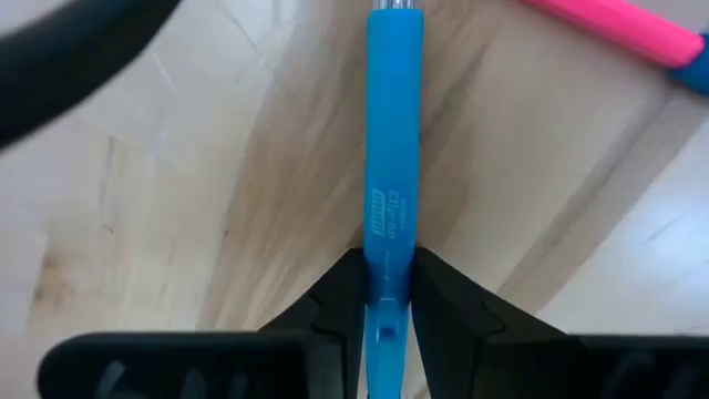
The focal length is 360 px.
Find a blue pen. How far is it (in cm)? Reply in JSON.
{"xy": [394, 23], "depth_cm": 7.8}
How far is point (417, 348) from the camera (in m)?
0.110
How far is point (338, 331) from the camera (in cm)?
6.0
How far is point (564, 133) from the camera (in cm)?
9.2
